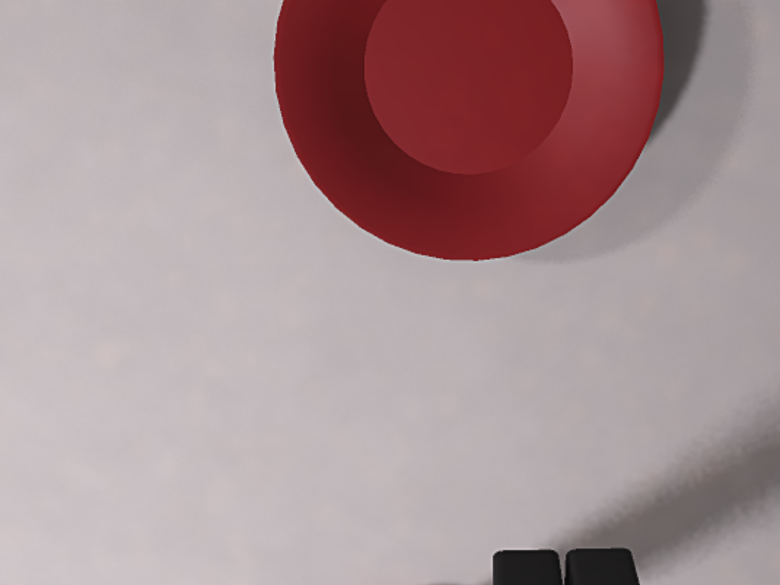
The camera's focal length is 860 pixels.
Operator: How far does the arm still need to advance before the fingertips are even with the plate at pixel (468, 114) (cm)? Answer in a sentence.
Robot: The gripper's remaining advance to be level with the plate at pixel (468, 114) is 28.8 cm.
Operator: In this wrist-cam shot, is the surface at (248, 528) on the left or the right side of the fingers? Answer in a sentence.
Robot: Relative to my fingers, the surface at (248, 528) is on my left.
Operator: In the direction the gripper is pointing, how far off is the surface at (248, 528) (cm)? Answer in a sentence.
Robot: Only counting the approach direction, the surface at (248, 528) is forward of the fingertip plane by 29.8 cm.
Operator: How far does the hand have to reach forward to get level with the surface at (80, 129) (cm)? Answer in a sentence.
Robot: The forward offset of the surface at (80, 129) from the gripper's fingertips along the approach axis is 29.1 cm.
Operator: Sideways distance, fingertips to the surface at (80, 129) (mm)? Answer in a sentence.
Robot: With respect to the gripper tips, the lateral displacement of the surface at (80, 129) is 170 mm left.
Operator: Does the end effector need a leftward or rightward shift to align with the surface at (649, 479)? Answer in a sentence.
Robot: To bring the tool in line with the surface at (649, 479), nudge it right.
